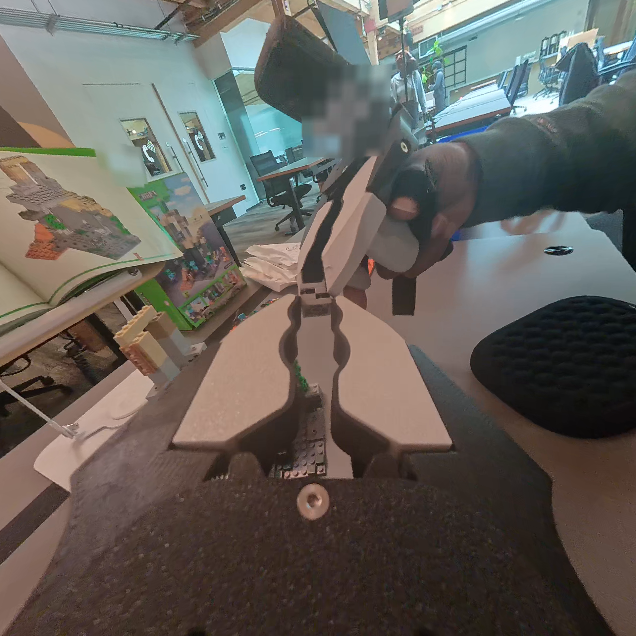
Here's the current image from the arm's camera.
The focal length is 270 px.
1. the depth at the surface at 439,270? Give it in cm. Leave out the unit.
47.6
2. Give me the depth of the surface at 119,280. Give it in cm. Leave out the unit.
34.3
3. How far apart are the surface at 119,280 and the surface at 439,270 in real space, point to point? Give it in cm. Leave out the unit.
49.3
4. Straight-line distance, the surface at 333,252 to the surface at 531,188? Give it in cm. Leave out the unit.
20.2
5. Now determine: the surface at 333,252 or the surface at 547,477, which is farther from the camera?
surface at 547,477
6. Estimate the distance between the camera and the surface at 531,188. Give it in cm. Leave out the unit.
22.1
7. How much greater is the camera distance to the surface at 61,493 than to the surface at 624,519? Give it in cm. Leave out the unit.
13.8
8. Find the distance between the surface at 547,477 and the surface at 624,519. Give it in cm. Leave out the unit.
4.0
